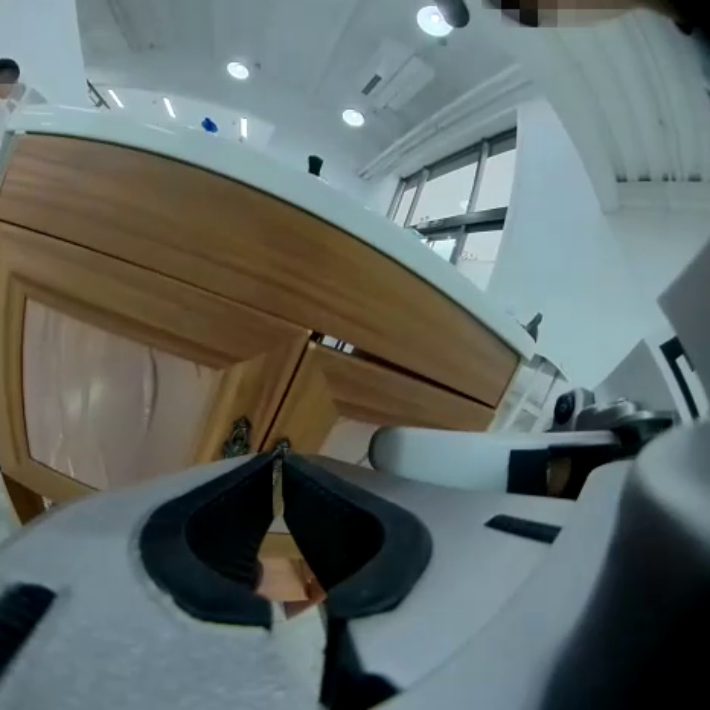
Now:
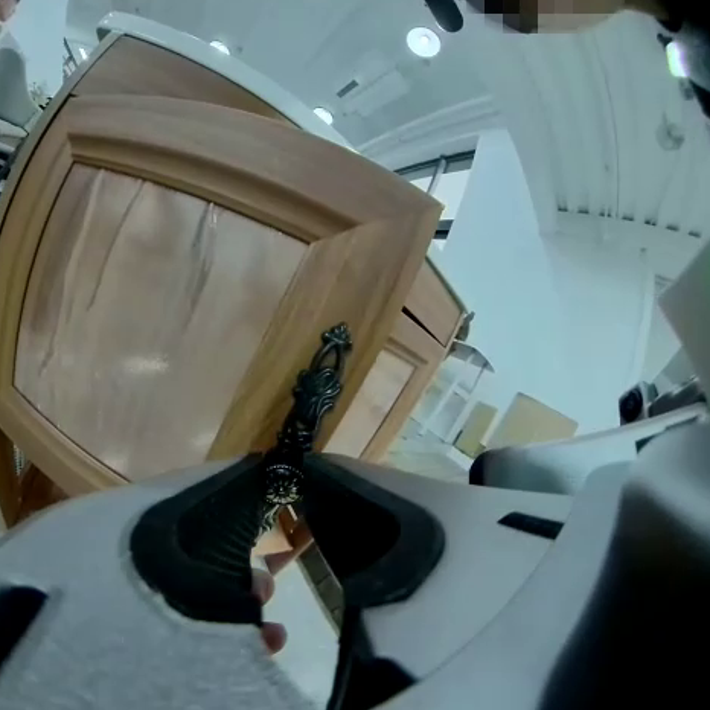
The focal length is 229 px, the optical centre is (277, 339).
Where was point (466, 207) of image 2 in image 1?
[518, 192]
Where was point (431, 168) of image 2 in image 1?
[475, 153]
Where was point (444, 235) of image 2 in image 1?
[499, 225]
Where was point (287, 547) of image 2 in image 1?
[301, 598]
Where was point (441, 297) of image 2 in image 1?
[481, 347]
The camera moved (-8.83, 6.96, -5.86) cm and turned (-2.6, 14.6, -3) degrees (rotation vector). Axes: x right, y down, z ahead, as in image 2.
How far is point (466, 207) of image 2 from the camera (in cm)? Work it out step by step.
Same point in image 1: (518, 192)
Lens distortion: too large to triangulate
Depth: about 232.0 cm
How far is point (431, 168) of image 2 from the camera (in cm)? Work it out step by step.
Same point in image 1: (475, 153)
Lens distortion: too large to triangulate
Depth: about 347.0 cm
